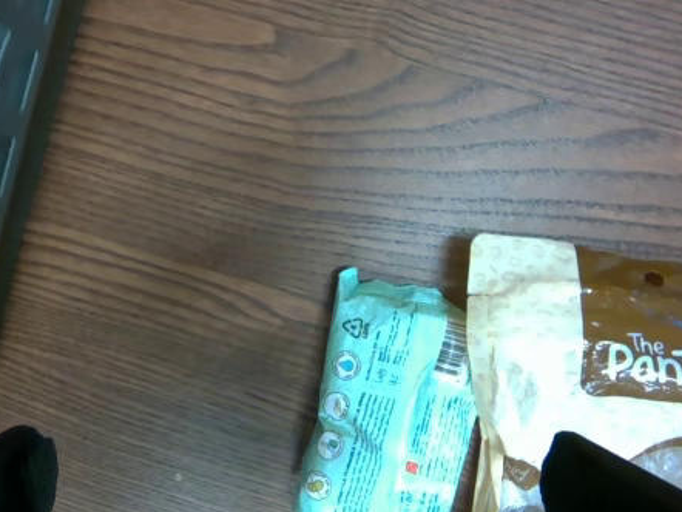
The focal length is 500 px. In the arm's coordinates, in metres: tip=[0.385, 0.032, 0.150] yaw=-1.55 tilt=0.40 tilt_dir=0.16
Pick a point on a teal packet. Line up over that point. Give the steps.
Teal packet: pixel (388, 449)
Going straight down, the gripper lands at: (308, 328)
Error right in the image ~ 0.037 m
Error up in the image ~ -0.051 m
Image right, in the arm's axes = (cos(yaw), sin(yaw)) = (cos(-1.55), sin(-1.55)) = (0.021, -1.000)
Image up, in the arm's axes = (-sin(yaw), cos(yaw)) = (1.000, 0.021)
Move = error right * image right + error up * image up = 0.037 * (0.021, -1.000) + (-0.051) * (1.000, 0.021) = (-0.050, -0.038) m
New position = tip + move = (0.385, 0.032) + (-0.050, -0.038) = (0.335, -0.006) m
Length of the move = sqrt((-0.050)**2 + (-0.038)**2) = 0.063 m
Lined up before the move (within 0.02 m)? 0.063 >= 0.02, so no
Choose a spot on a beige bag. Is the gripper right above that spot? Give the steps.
Beige bag: pixel (627, 347)
Going straight down, the gripper lands at: (308, 328)
Error right in the image ~ 0.128 m
Error up in the image ~ 0.001 m
Image right, in the arm's axes = (cos(yaw), sin(yaw)) = (cos(-1.55), sin(-1.55)) = (0.021, -1.000)
Image up, in the arm's axes = (-sin(yaw), cos(yaw)) = (1.000, 0.021)
Move = error right * image right + error up * image up = 0.128 * (0.021, -1.000) + 0.001 * (1.000, 0.021) = (0.004, -0.128) m
New position = tip + move = (0.385, 0.032) + (0.004, -0.128) = (0.389, -0.096) m
Length of the move = sqrt(0.004**2 + (-0.128)**2) = 0.128 m
Lined up (within 0.02 m)? 0.128 >= 0.02, so no
